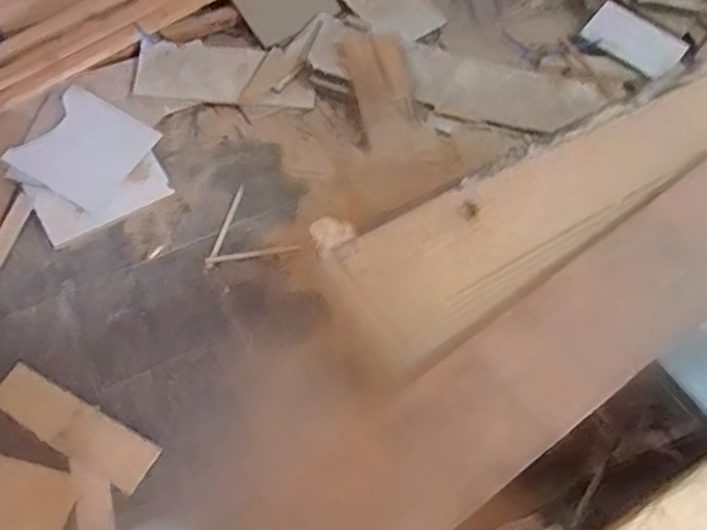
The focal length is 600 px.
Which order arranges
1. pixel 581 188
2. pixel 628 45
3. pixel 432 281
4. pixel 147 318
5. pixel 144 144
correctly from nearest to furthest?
pixel 432 281 → pixel 581 188 → pixel 147 318 → pixel 144 144 → pixel 628 45

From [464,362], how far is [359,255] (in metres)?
0.174

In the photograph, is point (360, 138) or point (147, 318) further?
point (360, 138)

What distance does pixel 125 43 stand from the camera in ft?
6.112

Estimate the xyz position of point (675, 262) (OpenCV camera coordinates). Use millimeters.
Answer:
(353, 1, 714)

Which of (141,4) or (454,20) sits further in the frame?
(454,20)

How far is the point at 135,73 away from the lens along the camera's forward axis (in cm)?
191.4

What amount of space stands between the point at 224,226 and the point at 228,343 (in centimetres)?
36.7

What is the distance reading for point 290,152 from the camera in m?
1.864

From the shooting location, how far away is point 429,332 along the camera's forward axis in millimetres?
672

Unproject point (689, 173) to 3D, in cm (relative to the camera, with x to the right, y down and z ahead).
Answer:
(41.2, -10.9, 80.9)

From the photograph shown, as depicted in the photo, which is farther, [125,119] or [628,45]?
[628,45]

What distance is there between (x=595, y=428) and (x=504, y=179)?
0.620 m

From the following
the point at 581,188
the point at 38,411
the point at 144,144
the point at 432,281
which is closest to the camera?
the point at 432,281

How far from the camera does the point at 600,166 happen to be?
2.664 ft

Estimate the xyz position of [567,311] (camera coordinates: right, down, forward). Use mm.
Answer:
(224, 52, 666)

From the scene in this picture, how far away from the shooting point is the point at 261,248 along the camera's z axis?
1664mm

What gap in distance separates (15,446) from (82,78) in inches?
44.71

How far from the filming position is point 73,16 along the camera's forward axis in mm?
1865

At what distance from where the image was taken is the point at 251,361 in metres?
1.492

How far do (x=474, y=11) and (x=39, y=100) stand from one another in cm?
146.3

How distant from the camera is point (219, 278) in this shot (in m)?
1.619

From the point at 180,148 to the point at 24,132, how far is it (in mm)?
493
